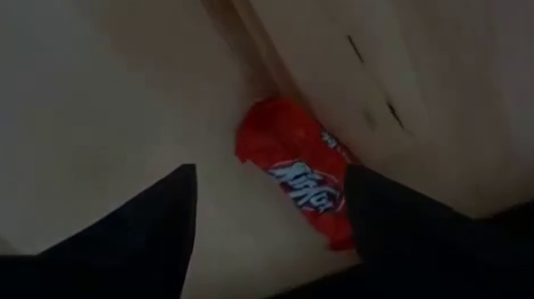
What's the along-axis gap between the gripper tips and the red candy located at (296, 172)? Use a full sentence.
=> Only counting the approach direction, the red candy located at (296, 172) is forward of the fingertip plane by 25 mm.
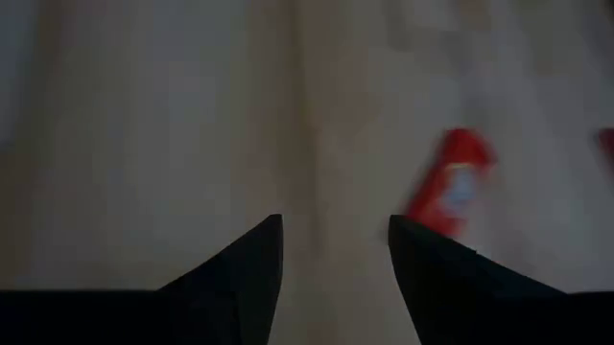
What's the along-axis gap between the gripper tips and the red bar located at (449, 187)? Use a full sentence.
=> Only counting the approach direction, the red bar located at (449, 187) is forward of the fingertip plane by 75 mm.
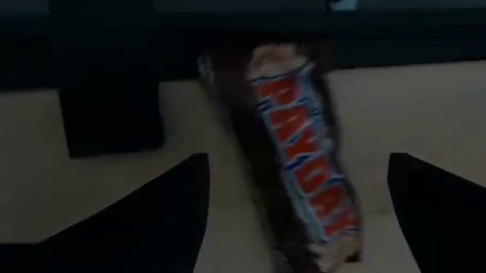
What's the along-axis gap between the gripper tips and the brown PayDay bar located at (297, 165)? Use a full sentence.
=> Only counting the approach direction, the brown PayDay bar located at (297, 165) is forward of the fingertip plane by 9 mm.
